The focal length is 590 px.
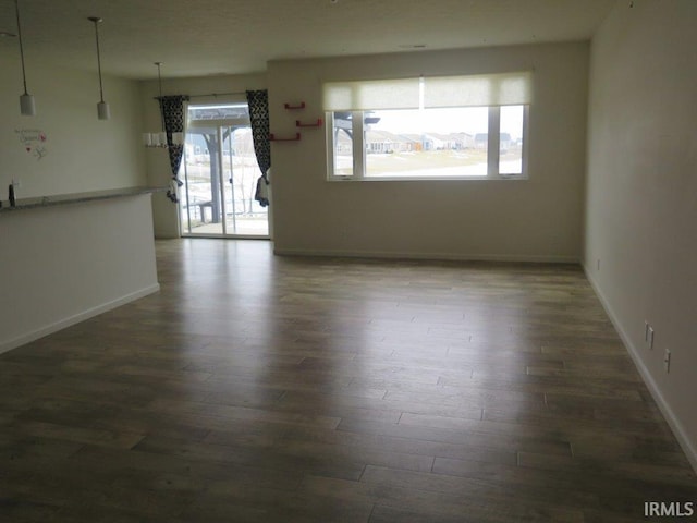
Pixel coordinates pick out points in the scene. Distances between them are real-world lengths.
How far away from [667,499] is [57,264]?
445cm

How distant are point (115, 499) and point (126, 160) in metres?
8.08

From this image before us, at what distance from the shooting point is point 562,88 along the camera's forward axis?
278 inches

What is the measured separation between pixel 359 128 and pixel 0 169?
15.0ft

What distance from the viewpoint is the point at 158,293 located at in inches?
238

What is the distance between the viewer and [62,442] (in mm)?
2885

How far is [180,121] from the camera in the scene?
959cm

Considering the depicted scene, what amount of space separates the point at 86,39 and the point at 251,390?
4.74m

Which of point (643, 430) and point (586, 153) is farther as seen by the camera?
point (586, 153)

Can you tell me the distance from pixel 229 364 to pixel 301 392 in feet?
2.38

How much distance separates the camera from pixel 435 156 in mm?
7809

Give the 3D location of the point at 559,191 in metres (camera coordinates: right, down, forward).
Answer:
(2.61, -0.87, 7.27)

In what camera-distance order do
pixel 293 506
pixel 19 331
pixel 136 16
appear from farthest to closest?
1. pixel 136 16
2. pixel 19 331
3. pixel 293 506

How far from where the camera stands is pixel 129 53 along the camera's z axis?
718 cm

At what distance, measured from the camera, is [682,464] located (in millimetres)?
2559

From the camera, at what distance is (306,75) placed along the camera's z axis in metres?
7.91

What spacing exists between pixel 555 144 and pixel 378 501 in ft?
19.4

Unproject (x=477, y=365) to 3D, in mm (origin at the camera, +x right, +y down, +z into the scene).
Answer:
(846, 682, 3848)

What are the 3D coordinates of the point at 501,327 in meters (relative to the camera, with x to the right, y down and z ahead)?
(1.22, 0.53, 4.68)

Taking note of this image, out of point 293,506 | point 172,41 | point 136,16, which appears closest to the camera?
point 293,506

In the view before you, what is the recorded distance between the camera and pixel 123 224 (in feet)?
18.3

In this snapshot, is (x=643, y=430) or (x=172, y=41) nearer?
(x=643, y=430)

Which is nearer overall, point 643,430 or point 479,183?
point 643,430
